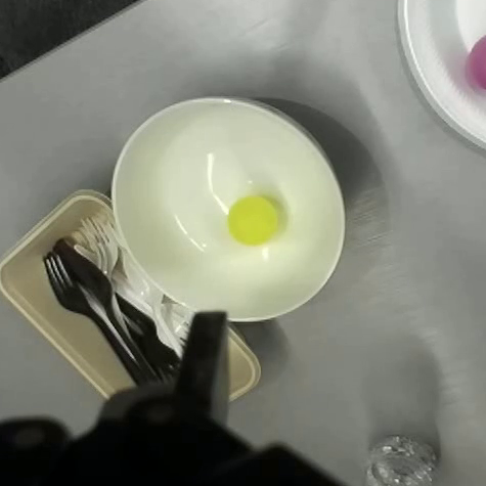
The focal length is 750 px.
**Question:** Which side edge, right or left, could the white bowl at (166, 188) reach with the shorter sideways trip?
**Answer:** left

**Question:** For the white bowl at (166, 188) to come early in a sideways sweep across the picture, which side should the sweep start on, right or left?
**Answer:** left

